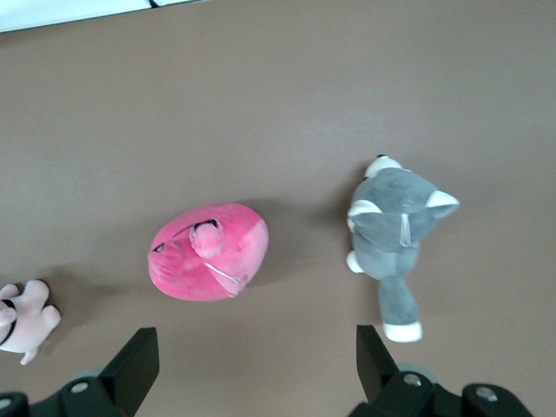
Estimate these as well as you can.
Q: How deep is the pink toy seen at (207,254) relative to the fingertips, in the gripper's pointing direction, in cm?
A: I'd say 24.6 centimeters.
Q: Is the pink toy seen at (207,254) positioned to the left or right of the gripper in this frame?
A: Pretty sure it's left.
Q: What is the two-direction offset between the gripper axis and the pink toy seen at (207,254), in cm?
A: Move 7.6 centimeters left and 2.3 centimeters down.
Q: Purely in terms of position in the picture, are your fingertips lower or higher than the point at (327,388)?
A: In the picture, the fingertips appear higher than the point at (327,388).
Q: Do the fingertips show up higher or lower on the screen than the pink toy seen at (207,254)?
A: The fingertips are lower in the camera image.
